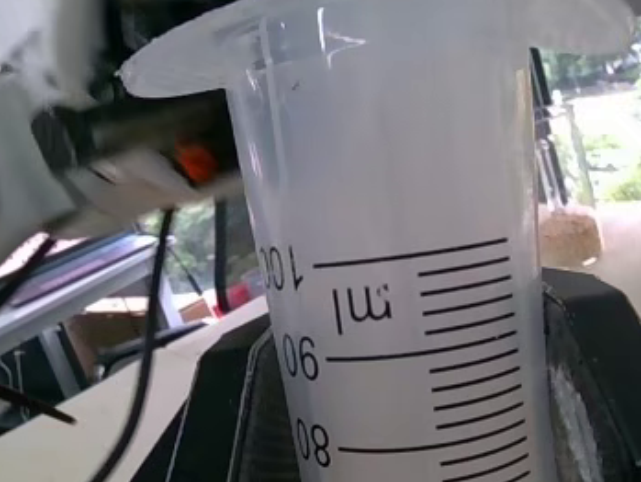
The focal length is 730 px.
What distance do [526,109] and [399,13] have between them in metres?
0.018

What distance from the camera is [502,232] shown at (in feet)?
0.256

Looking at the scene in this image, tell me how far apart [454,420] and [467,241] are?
1.9cm

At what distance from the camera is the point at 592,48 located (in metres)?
0.088

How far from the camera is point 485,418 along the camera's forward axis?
77 millimetres

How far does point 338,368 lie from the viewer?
0.255 ft

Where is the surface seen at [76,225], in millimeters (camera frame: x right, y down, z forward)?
(-76, -5, 228)

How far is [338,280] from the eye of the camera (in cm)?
7.7

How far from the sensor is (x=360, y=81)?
77 millimetres

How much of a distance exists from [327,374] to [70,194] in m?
0.161

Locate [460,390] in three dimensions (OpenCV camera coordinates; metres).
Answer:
(0.015, 0.016, 0.076)

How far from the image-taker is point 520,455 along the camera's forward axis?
0.261 ft

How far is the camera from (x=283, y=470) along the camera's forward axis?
0.080 meters

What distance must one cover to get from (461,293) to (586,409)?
0.017m

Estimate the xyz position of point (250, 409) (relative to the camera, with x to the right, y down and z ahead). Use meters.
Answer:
(-0.007, 0.018, 0.075)

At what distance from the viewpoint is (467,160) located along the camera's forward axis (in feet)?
0.251

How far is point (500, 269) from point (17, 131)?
18.1 centimetres

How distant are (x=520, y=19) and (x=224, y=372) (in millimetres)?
52
